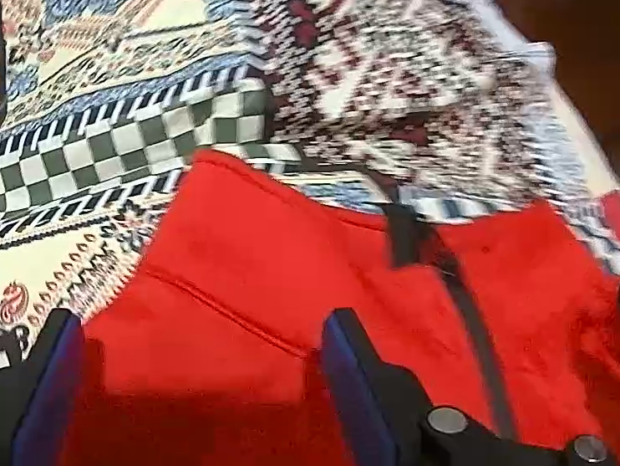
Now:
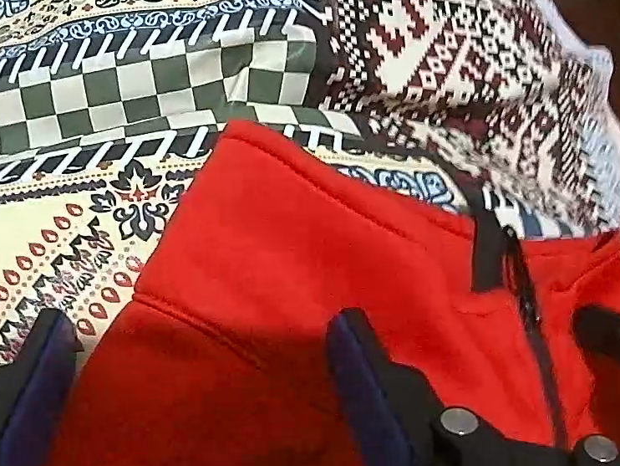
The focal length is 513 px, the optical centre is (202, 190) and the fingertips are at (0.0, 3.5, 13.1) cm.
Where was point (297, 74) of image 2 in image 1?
[250, 116]
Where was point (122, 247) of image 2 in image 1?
[123, 259]
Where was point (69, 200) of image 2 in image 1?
[86, 232]
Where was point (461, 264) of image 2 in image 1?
[375, 245]
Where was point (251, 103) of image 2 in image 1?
[215, 144]
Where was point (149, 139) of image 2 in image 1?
[137, 183]
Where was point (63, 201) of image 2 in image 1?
[81, 233]
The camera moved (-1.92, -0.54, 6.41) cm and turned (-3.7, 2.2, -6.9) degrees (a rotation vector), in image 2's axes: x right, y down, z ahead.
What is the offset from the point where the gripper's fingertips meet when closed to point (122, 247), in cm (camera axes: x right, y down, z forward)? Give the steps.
Match in image 1: (123, 259)
Lens distortion: small
Corrected for the turn = (123, 259) rotated by (3.7, -2.2, 6.9) degrees = (98, 215)
Shift in y = 215 - 247 = -32 px
Pixels from centre = 215 - 190 = 25 px
Depth = (focal length * move down - pixels from centre * move ahead) / shift = (513 * (-0.54) - 25 * 6.41) / (-32) = (-277.02 - 160.25) / (-32) = -437.27 / (-32) = 13.7 cm
Right of the camera = (x - centre x) * depth / focal length = (122 - 202) * 13.7 / 513 = -2.1 cm
Down from the camera = (y - centre y) * depth / focal length = (247 - 190) * 13.7 / 513 = 1.5 cm
From the fingertips = (right, down, depth) - fingertips = (-2.1, 1.5, 13.7) - (0.0, 3.5, 13.1) = (-2.1, -2.0, 0.6) cm
Would the fingertips close on that exact spot? maybe
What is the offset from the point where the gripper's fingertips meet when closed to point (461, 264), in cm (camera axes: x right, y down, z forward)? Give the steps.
Match in image 1: (375, 245)
Lens distortion: too large to triangulate
Estimated depth ≈ 14.7 cm
Right of the camera ≈ 8.2 cm
Down from the camera ≈ 2.4 cm
From the fingertips = (right, down, depth) - fingertips = (8.2, 2.4, 14.7) - (0.0, 3.5, 13.1) = (8.2, -1.1, 1.6) cm
Would the fingertips close on that exact spot? no
